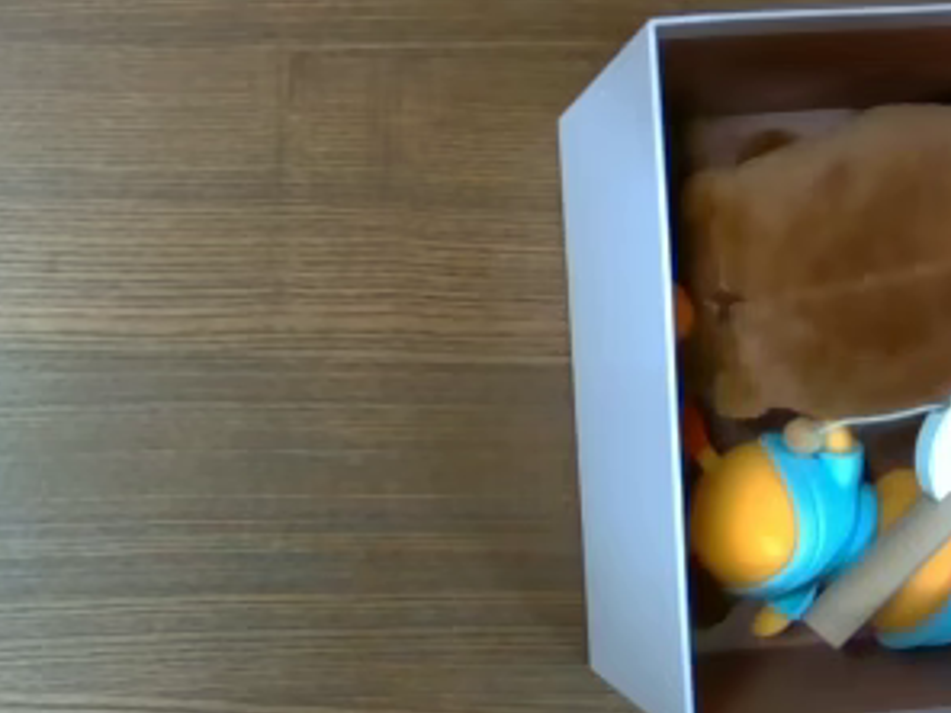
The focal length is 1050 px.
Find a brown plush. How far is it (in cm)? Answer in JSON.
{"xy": [859, 236], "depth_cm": 28.6}
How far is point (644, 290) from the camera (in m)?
0.278
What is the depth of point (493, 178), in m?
0.354
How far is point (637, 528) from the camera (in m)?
0.300
